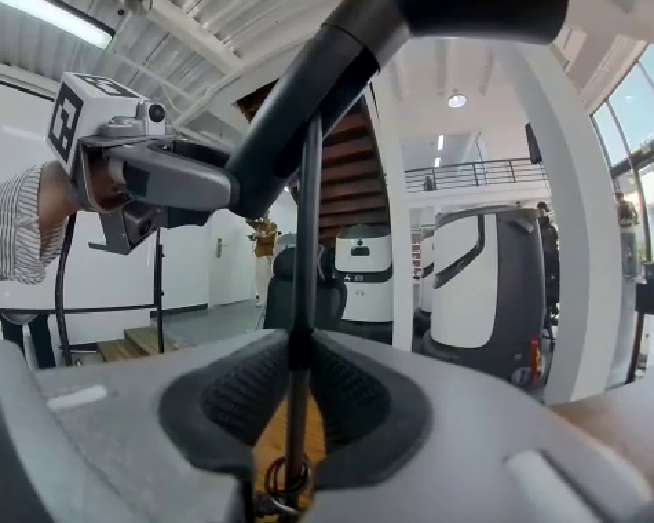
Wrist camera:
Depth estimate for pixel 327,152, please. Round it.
Roughly 218 centimeters.

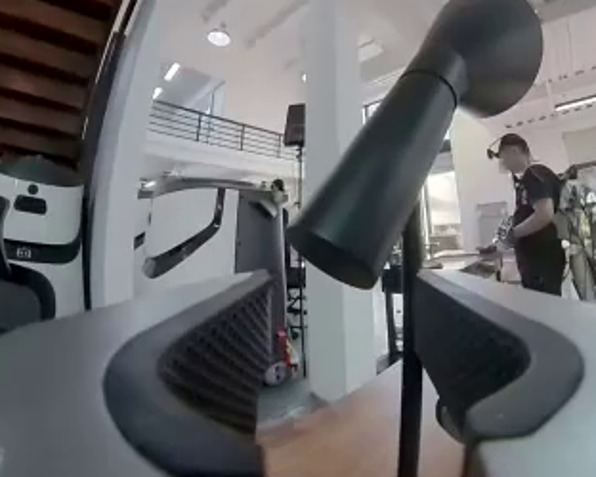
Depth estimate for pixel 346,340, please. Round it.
Roughly 127 centimeters.

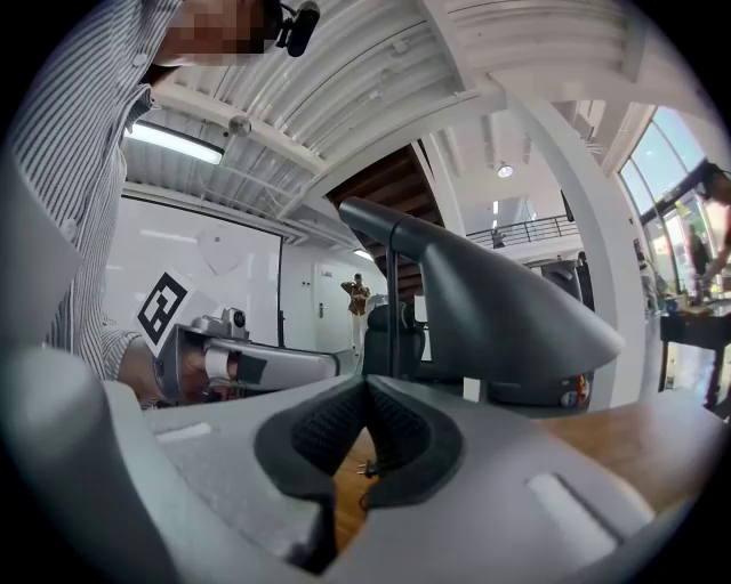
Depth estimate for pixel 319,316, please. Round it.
Roughly 362 centimeters.

